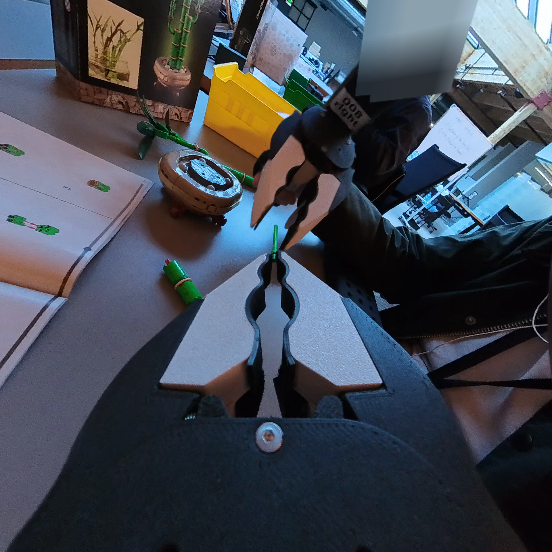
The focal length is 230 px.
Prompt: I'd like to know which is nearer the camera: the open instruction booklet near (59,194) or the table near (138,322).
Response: The table.

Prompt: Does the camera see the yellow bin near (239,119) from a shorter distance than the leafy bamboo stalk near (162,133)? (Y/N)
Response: N.

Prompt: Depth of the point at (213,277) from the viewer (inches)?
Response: Roughly 10.3 inches.

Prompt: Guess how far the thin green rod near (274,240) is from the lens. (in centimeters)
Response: Roughly 17.0 centimeters.

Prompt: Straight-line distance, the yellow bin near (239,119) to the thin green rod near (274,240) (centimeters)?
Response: Roughly 44.9 centimeters.

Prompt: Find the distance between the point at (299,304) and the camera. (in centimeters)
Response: Roughly 9.2 centimeters.

